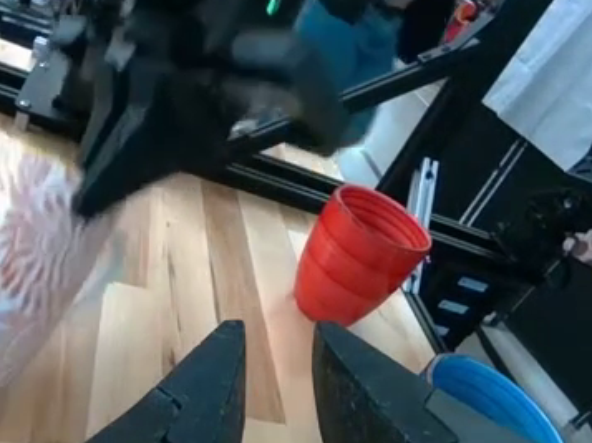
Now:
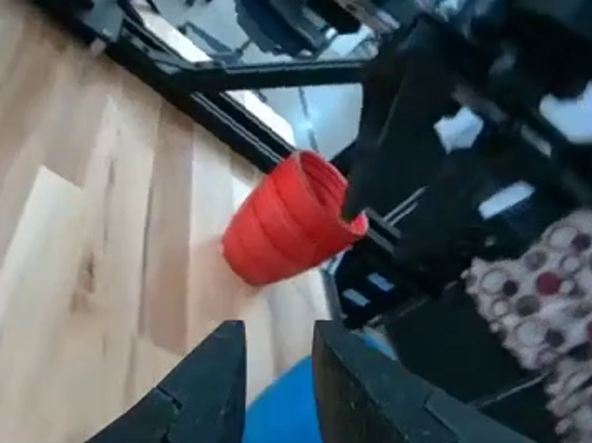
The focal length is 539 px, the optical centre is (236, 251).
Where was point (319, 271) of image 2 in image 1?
[402, 294]
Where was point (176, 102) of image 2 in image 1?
[215, 178]
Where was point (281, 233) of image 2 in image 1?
[343, 272]
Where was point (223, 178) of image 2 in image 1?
[278, 234]
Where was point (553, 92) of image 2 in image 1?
moved
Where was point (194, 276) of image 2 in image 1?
[275, 339]
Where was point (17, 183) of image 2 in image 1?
[88, 304]
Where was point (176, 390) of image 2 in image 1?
on the gripper
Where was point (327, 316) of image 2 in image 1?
[422, 336]
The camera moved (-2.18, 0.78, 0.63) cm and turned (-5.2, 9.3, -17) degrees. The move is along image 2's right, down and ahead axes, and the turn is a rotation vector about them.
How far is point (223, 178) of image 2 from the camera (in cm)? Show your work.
Match in image 1: (278, 234)
Lens distortion: small
Without the rotation = (278, 234) rotated by (5.2, -9.3, 17) degrees = (202, 186)
Shift in x = 202 - 223 = -21 px
Pixels from centre = 202 - 236 = -34 px
Depth = (focal length · move right - pixels from centre · move ahead) / shift = (539 · (-2.18) - (-34) · 0.63) / (-21) = (-1175.02 - (-21.42)) / (-21) = -1153.6 / (-21) = 54.9 cm
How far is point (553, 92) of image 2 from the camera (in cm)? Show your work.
Match in image 1: it moved, so can't triangulate
Estimated depth ≈ 24.0 cm
